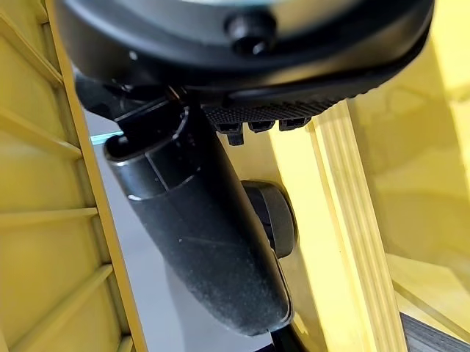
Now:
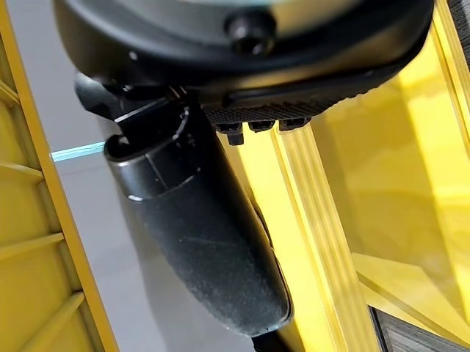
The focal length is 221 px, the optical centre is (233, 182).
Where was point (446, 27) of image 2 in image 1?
out of view
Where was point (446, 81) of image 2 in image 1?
out of view
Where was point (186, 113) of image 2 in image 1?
on the gripper
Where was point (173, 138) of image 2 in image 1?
on the gripper
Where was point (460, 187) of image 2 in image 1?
out of view
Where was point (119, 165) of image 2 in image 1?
on the gripper
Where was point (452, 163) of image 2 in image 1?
out of view
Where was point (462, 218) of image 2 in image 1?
out of view
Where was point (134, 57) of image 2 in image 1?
on the gripper
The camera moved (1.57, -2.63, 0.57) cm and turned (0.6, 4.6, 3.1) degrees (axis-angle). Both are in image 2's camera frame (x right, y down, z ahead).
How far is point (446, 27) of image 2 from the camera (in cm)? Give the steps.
Same point in image 1: out of view, so can't triangulate
Depth by eye ≈ 34.5 cm
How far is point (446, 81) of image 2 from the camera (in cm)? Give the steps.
Same point in image 1: out of view, so can't triangulate
Depth by eye ≈ 36.3 cm
